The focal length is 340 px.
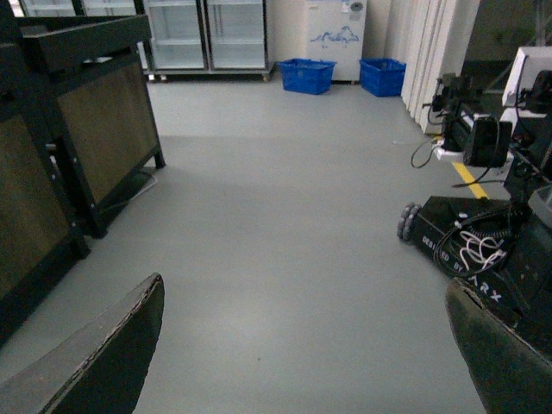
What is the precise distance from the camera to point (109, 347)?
72 mm

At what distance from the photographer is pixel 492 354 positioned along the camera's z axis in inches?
3.14

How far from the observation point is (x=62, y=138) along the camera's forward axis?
1.122 meters

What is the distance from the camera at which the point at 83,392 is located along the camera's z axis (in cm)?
6.5

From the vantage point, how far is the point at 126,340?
0.078m

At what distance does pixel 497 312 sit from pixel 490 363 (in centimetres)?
1.2

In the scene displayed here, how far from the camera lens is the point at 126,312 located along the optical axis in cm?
8.0

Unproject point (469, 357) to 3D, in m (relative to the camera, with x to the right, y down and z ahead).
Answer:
(0.050, 0.038, 0.088)

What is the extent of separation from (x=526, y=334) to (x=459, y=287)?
0.021 metres

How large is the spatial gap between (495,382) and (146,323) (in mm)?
85

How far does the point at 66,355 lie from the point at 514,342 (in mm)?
93

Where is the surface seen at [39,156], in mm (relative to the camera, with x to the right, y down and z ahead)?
(-721, -167, 1035)

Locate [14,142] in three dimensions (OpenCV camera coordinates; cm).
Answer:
(-73.1, -19.1, 94.9)

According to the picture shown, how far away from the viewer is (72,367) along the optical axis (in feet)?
0.210

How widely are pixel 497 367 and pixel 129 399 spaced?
0.087 m

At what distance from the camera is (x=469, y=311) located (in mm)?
87

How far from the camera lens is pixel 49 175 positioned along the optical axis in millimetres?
1079

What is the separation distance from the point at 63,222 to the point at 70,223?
0.034m
